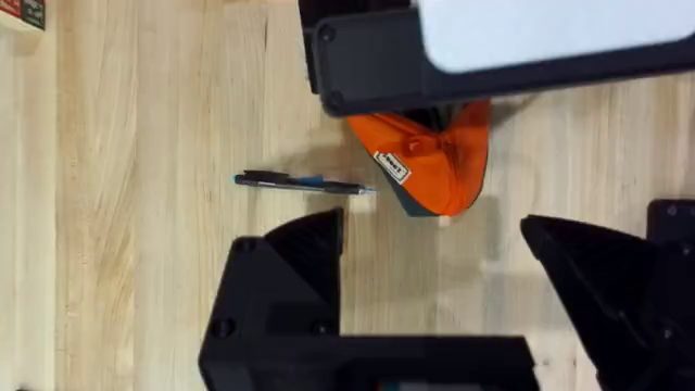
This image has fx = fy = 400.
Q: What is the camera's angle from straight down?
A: 4 degrees.
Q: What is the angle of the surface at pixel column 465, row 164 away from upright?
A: 47 degrees.
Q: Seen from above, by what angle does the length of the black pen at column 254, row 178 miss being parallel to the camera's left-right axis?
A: 5 degrees.
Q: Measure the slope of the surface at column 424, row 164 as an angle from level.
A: 52 degrees.
